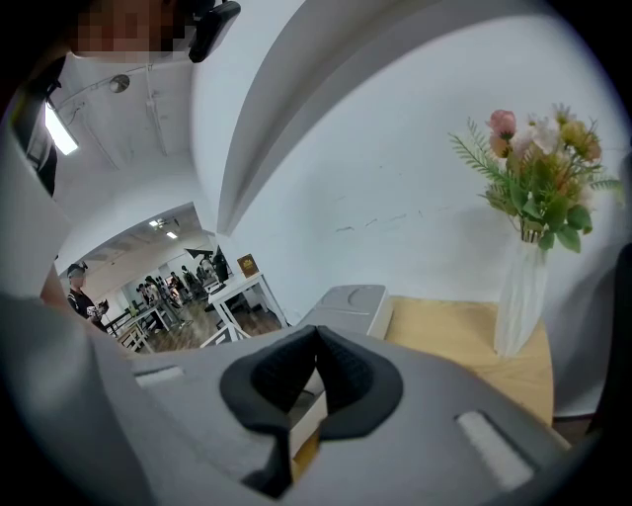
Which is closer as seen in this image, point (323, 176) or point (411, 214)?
point (411, 214)

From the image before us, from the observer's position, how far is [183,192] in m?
1.948

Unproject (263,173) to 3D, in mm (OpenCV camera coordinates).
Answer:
(-297, -435, 750)

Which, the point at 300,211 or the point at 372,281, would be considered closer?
the point at 372,281

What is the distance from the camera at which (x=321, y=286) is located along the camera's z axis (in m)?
0.773

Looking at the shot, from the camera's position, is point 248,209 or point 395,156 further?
point 248,209

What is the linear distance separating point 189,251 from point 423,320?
1945 millimetres

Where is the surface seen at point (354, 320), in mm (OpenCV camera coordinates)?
(85, 158, 316)

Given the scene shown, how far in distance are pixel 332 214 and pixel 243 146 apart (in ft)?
1.810

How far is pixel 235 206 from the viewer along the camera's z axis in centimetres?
136.0

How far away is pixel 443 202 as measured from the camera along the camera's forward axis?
0.258m

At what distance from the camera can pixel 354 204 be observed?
43.7cm

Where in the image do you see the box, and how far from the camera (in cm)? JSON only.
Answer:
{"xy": [345, 307], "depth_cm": 37.3}

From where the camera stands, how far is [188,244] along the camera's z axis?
500.4 cm

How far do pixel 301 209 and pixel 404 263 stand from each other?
0.454 meters

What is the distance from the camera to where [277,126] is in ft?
1.697

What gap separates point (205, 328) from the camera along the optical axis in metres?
2.751

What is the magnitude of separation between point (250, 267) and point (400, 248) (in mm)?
1608
